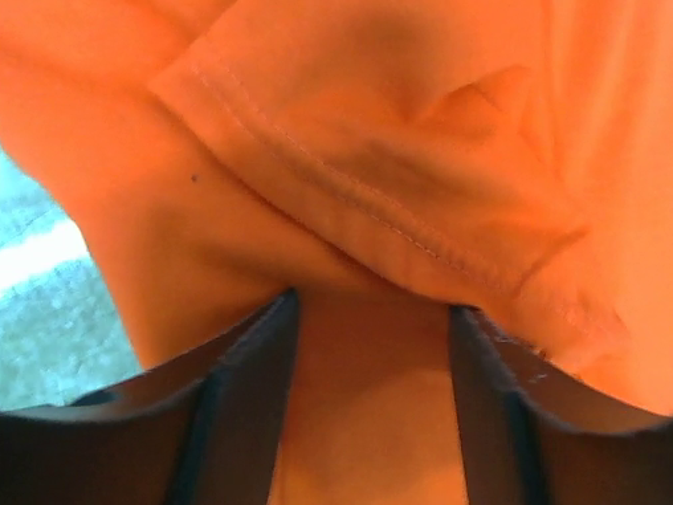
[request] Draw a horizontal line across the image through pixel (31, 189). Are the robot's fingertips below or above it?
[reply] below
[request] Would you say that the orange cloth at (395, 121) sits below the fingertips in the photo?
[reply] no
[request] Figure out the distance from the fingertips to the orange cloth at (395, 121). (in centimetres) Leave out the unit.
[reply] 5.3
